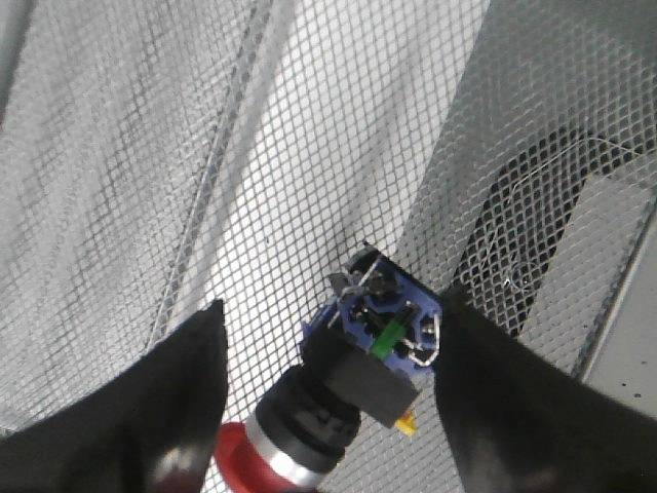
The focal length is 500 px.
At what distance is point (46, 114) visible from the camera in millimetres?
246

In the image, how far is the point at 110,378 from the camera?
0.876 ft

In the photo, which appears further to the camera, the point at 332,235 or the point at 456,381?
the point at 332,235

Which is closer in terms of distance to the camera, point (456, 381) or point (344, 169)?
point (456, 381)

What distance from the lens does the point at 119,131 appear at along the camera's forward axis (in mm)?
248

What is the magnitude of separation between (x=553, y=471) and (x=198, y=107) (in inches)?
8.93

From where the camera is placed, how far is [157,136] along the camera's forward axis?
0.252 m

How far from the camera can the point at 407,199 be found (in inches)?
10.19

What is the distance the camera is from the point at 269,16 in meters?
0.246

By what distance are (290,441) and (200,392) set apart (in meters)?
0.061

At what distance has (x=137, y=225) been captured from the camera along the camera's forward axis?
260 millimetres

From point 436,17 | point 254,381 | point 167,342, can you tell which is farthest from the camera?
point 254,381

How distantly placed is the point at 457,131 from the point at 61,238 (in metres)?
0.209

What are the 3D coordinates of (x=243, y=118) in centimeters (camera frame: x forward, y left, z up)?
(25.3, 4.3, 5.3)

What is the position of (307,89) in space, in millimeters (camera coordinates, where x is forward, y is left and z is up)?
(251, 11, 67)

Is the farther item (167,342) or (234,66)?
(234,66)

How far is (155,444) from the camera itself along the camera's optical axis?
7.6cm

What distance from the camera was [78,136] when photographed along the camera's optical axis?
0.248 meters

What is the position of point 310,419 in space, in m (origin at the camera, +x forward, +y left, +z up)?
(0.143, 0.005, -0.055)

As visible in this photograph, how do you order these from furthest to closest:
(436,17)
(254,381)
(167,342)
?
(254,381)
(436,17)
(167,342)

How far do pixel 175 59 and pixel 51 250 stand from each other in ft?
0.377

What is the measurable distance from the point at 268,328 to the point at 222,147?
9.8 cm

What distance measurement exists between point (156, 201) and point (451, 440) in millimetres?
202
